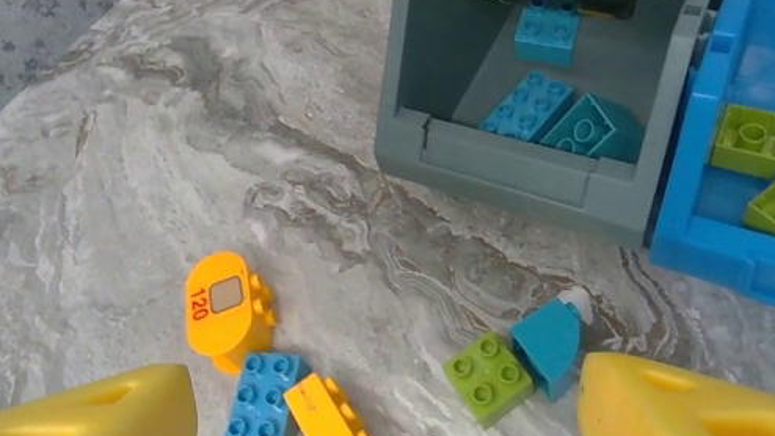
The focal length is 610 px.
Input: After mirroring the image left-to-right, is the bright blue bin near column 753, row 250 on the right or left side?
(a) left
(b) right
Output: a
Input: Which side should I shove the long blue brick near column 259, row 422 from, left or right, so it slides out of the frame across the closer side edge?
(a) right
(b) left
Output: a
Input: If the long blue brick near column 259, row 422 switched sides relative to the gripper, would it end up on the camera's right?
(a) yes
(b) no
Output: a
